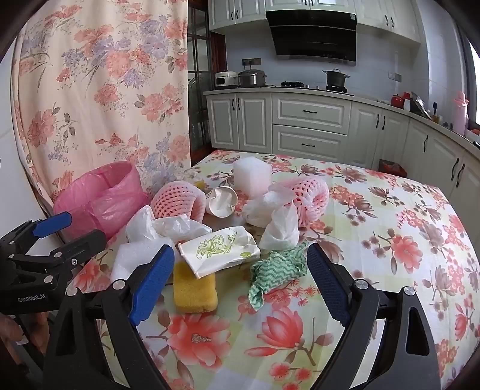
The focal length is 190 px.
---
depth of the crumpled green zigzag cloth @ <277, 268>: 20 cm
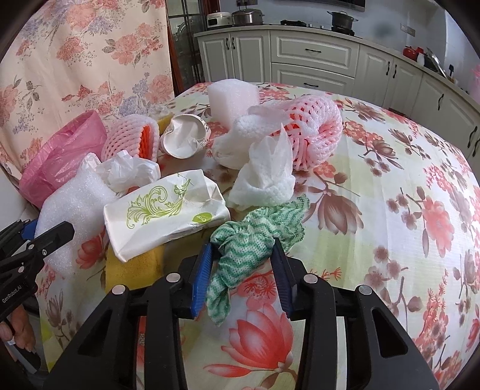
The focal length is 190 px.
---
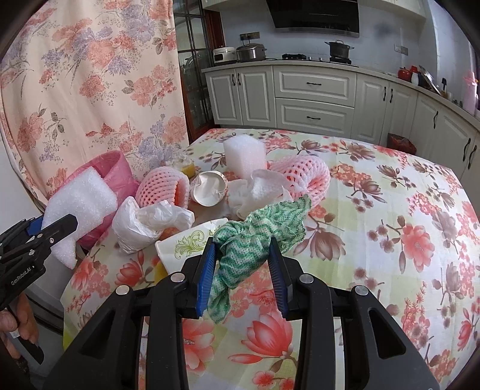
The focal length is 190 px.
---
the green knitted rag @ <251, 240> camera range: 12 cm
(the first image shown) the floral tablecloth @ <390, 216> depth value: 28 cm
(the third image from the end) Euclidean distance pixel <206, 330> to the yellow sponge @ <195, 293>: 5 cm
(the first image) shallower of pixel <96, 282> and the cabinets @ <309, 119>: pixel <96, 282>
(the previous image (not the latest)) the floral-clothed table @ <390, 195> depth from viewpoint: 16 cm
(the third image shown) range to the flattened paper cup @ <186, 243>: 19 cm
